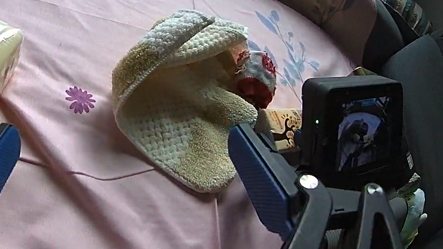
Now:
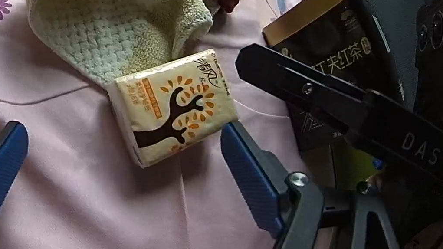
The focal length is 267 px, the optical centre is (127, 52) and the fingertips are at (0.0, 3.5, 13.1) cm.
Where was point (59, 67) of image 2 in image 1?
[132, 154]
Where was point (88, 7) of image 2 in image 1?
[156, 107]
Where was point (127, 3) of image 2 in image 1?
[186, 105]
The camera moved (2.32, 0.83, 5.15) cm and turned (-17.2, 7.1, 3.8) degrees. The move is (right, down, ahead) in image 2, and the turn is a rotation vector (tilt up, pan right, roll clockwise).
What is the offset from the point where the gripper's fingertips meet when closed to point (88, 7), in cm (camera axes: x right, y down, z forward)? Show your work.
In image 1: (156, 107)
Lens distortion: too large to triangulate
Estimated depth ≈ 17.5 cm
Right of the camera = (x - centre x) · depth / focal length = (88 - 127) · 17.5 / 267 = -2.6 cm
Down from the camera = (y - centre y) · depth / focal length = (7 - 52) · 17.5 / 267 = -2.9 cm
Offset = (right, down, depth) - fingertips = (-2.6, -2.9, 17.5) - (0.0, 3.5, 13.1) = (-2.6, -6.4, 4.4) cm
If I closed now, would that point be between the fingertips? no
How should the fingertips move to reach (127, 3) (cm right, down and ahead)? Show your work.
In image 1: (186, 105)
Lens distortion: too large to triangulate
Estimated depth ≈ 18.7 cm
Right of the camera = (x - centre x) · depth / focal length = (127 - 127) · 18.7 / 267 = 0.0 cm
Down from the camera = (y - centre y) · depth / focal length = (3 - 52) · 18.7 / 267 = -3.4 cm
Offset = (right, down, depth) - fingertips = (0.0, -3.4, 18.7) - (0.0, 3.5, 13.1) = (0.0, -6.9, 5.6) cm
If I closed now, would that point be between the fingertips? no
